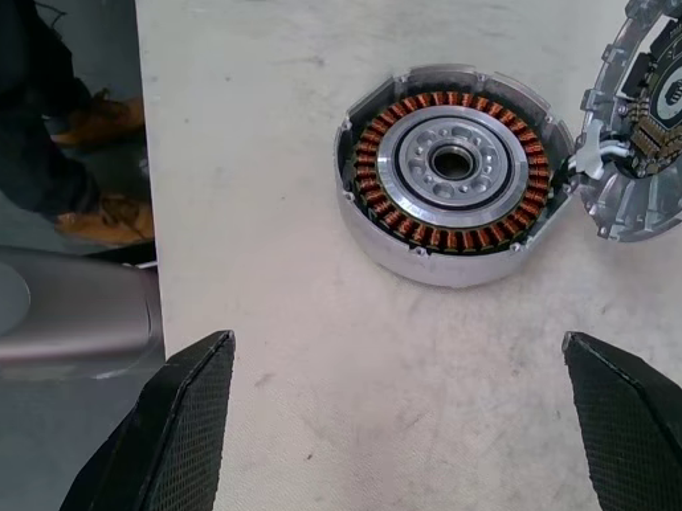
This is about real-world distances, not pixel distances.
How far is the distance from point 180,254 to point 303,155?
71 mm

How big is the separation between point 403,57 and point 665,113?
14.5 cm

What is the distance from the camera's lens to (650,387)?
79 millimetres

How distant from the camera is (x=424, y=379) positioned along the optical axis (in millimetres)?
189

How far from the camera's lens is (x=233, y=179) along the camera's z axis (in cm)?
23.5

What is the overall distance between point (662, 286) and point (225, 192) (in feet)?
0.60

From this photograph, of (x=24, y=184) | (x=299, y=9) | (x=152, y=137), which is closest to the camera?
(x=152, y=137)

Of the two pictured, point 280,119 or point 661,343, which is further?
point 280,119

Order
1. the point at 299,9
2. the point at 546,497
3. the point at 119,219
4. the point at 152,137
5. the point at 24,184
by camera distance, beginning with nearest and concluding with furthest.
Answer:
1. the point at 546,497
2. the point at 152,137
3. the point at 299,9
4. the point at 24,184
5. the point at 119,219

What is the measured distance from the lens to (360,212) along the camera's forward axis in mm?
196

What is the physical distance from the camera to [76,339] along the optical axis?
0.37 m

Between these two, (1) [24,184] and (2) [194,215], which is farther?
(1) [24,184]

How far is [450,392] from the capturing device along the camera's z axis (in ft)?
0.61

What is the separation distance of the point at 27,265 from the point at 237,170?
0.691 feet

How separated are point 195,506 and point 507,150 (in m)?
0.17

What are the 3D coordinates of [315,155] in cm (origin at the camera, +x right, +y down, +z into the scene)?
(-1.2, -4.5, 24.0)

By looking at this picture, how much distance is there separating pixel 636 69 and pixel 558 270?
0.254ft

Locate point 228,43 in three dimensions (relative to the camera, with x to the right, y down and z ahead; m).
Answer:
(-0.059, -0.112, 0.279)

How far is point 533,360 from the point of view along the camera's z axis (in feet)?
0.63

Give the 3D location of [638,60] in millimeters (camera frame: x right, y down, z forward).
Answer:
(96, -63, 169)

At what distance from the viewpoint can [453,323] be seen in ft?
0.65

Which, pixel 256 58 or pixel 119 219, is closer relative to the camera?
pixel 256 58

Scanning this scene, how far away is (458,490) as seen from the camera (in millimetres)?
170
